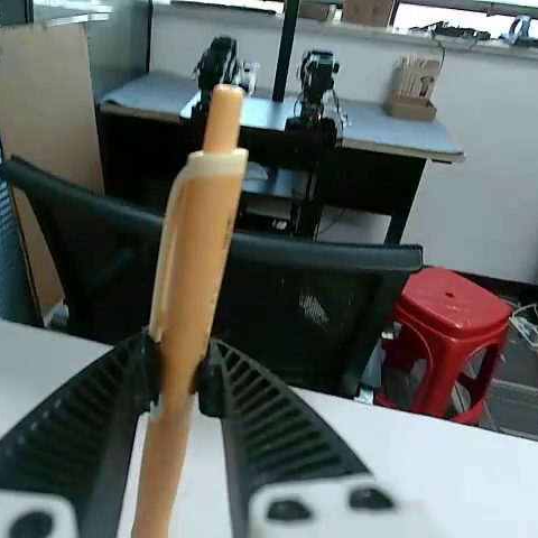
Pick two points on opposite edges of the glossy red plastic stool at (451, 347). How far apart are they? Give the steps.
True size ≈ 29.5 cm
Endpoints: (400, 331), (497, 362)
Size in the image = √((497 - 400)² + (362 - 331)²) = 102 px
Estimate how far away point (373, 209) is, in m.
1.775
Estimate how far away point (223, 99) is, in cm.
10.7
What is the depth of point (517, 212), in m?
2.001
